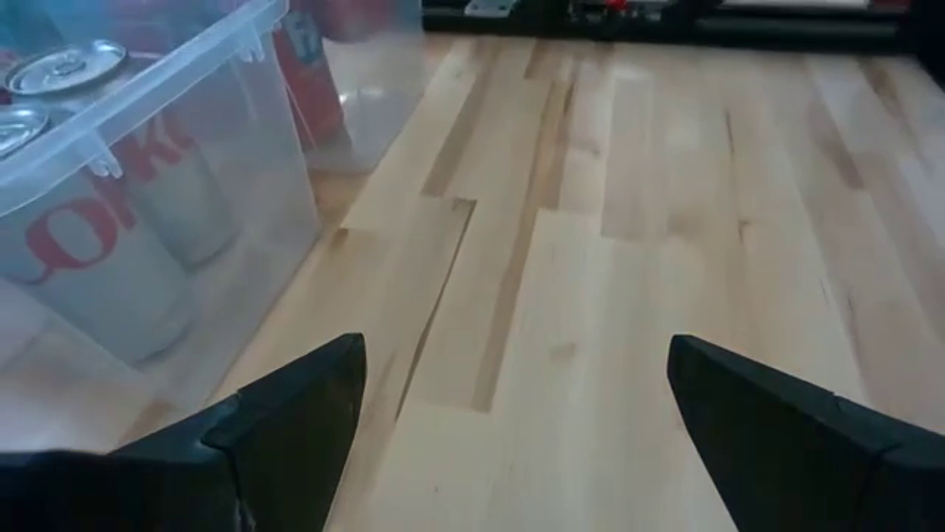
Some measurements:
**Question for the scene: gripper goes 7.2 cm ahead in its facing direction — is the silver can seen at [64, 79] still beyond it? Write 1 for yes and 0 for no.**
1

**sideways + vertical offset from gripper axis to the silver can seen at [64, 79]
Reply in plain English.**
The lateral and vertical move bringing the gripper in line with the silver can seen at [64, 79] is 20.7 cm to the left and 6.4 cm up.

